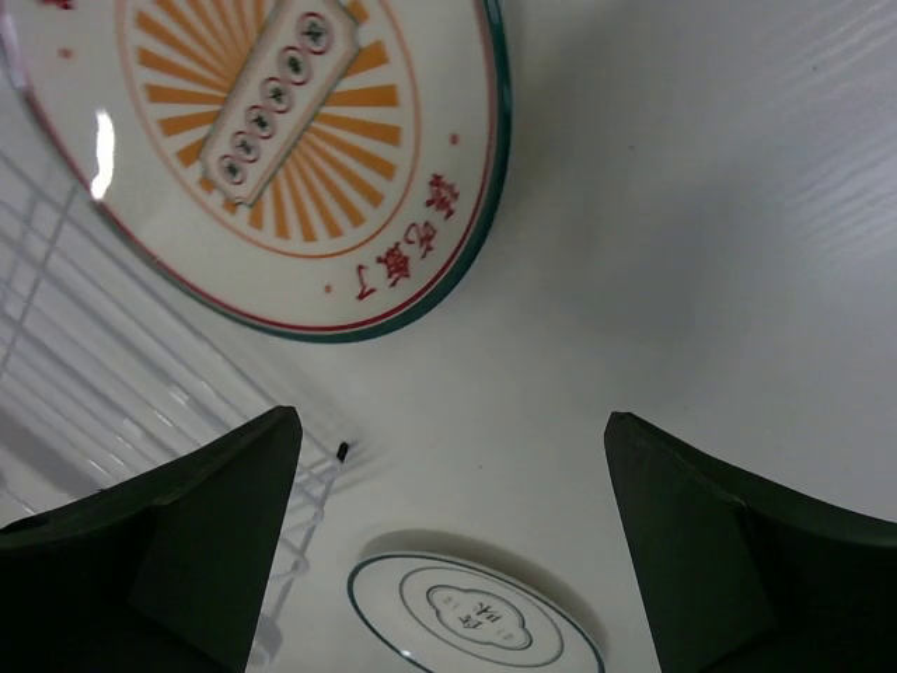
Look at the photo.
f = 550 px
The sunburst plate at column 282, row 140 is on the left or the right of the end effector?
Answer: Left for the sunburst plate at column 282, row 140.
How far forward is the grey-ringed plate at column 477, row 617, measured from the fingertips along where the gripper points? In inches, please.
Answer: 1.0 in or so.
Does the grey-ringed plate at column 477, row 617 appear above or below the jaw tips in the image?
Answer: The grey-ringed plate at column 477, row 617 appears below the jaw tips in the image.
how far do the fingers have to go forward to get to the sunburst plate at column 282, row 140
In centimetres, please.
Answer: Something like 11.6 cm.
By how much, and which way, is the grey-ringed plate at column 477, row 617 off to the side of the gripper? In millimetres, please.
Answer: Just about 16 mm right.
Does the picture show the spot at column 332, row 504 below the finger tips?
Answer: Yes.
